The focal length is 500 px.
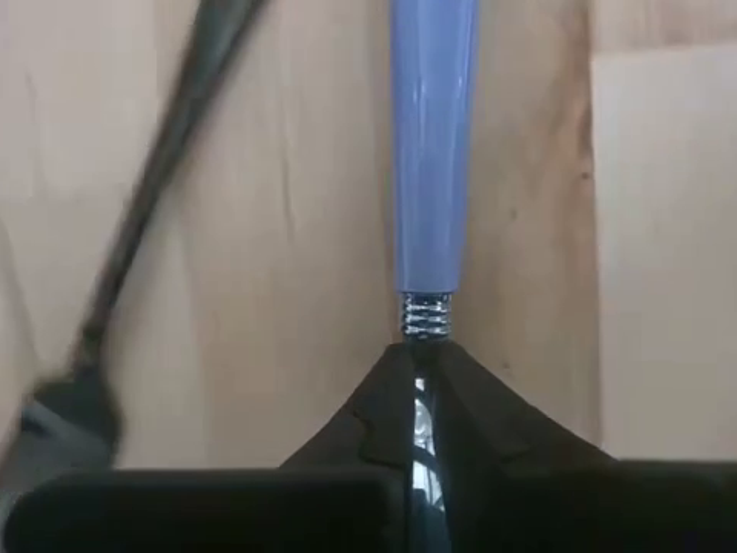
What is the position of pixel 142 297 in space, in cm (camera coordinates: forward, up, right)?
(11.6, -0.5, -5.3)

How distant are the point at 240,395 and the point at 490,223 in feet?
0.23

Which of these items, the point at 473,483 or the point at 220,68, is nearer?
the point at 473,483

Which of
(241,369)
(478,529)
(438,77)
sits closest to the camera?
(478,529)

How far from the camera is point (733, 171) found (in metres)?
0.10

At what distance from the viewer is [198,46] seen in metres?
0.11

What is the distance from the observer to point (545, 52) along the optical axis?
0.10 meters

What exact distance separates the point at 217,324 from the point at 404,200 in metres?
0.05

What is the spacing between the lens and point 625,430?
0.11 meters

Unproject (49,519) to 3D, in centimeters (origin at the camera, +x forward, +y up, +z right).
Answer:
(3.5, -1.7, -2.2)

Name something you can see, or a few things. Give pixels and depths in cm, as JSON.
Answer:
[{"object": "blue handle", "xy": [427, 140], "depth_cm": 9.5}, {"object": "dark utensil", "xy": [140, 217], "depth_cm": 11.3}]

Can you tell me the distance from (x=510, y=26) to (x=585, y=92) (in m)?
0.02

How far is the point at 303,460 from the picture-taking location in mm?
59

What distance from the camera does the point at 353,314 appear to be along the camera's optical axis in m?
0.11

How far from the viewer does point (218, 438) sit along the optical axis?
0.12m

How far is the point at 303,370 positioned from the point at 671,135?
3.67 inches

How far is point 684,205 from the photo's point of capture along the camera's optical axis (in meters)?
0.10
